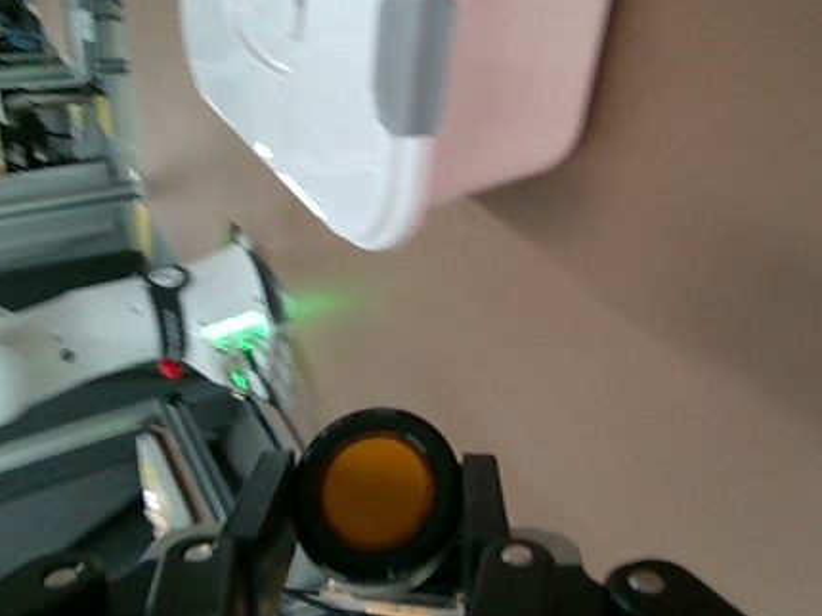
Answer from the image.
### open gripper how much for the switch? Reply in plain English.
From the image, the width of the switch is estimated at 33 mm.

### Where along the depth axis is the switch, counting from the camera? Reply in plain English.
Relative to the camera, the switch sits at a depth of 141 mm.

